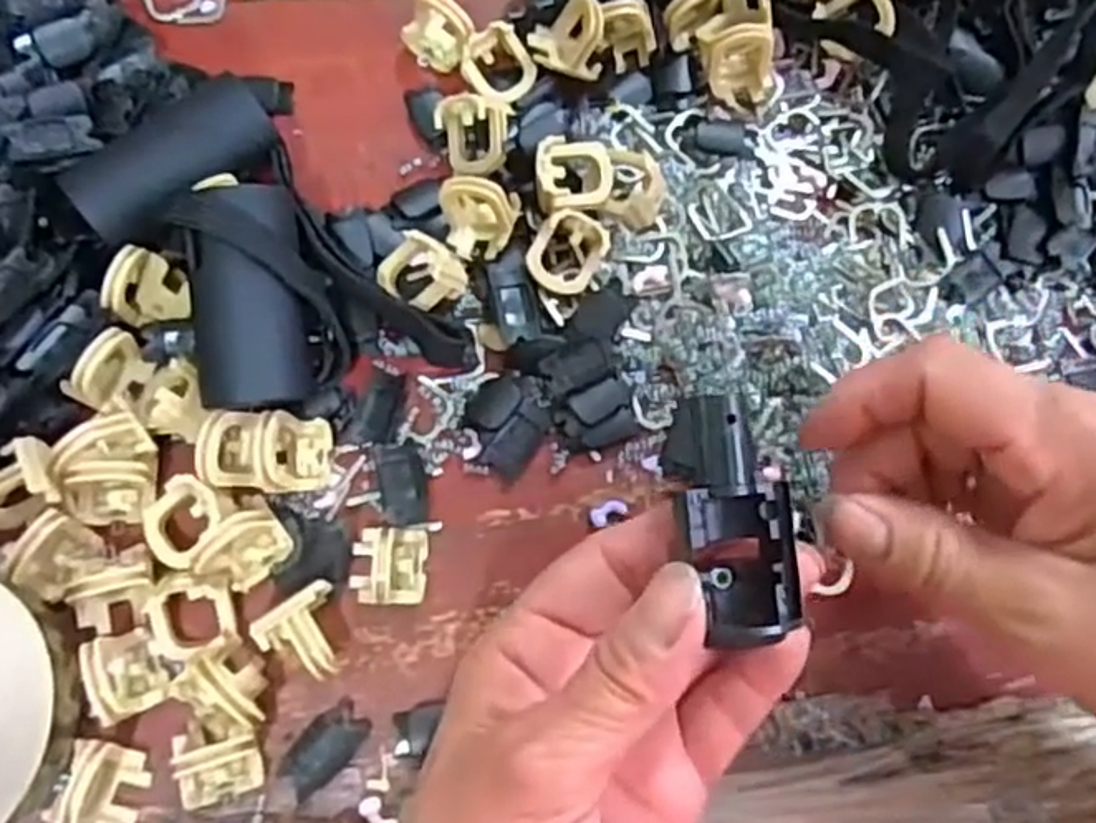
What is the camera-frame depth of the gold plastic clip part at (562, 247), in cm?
30.7
